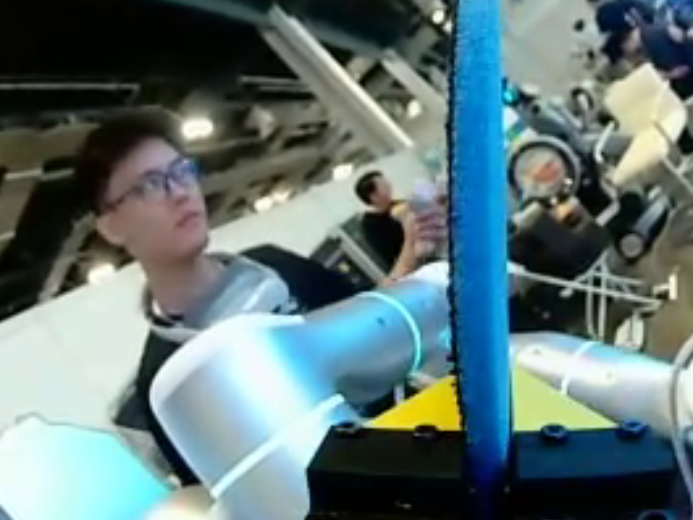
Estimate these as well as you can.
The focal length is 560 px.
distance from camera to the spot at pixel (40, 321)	307 cm
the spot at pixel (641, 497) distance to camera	7 cm
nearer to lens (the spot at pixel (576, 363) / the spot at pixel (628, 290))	the spot at pixel (576, 363)
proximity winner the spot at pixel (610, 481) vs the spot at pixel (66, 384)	the spot at pixel (610, 481)
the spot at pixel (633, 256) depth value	318 cm
